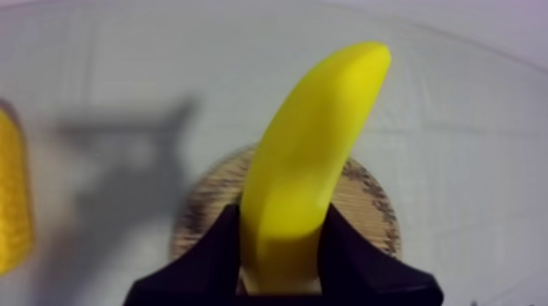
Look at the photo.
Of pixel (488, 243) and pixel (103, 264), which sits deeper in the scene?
pixel (488, 243)
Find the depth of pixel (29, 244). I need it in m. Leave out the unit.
0.31
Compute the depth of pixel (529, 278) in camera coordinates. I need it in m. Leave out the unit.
0.52
